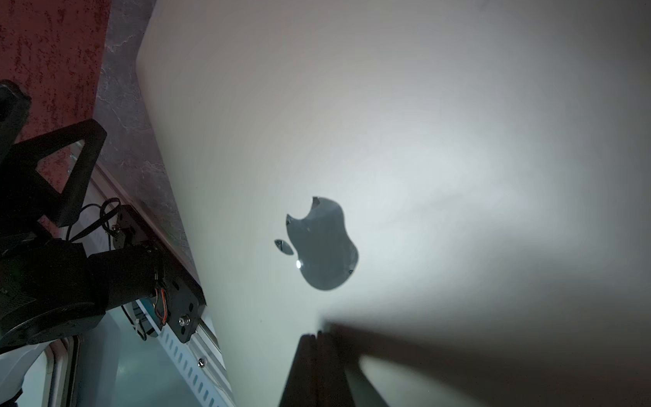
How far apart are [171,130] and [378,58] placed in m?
0.133

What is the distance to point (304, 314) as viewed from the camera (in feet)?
0.335

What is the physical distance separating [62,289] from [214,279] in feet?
0.632

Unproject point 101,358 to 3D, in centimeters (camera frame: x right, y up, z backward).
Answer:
(-41.0, -26.4, -45.6)

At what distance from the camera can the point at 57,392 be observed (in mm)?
443

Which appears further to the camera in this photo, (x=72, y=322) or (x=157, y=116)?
(x=72, y=322)

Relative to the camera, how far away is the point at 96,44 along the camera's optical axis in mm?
424

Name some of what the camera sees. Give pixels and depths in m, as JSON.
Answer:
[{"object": "logo", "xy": [322, 250], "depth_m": 0.091}]

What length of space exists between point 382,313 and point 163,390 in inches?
16.82

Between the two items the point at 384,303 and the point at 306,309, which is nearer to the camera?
the point at 384,303

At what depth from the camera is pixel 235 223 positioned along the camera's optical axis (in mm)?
121

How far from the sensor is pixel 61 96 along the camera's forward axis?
0.421 meters

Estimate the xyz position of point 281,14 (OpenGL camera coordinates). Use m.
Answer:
(-0.015, 0.060, -0.088)

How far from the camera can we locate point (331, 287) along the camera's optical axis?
92 mm

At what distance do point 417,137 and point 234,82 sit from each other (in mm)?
83

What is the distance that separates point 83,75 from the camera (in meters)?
0.429

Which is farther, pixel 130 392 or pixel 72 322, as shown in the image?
pixel 130 392

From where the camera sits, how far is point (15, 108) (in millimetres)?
136
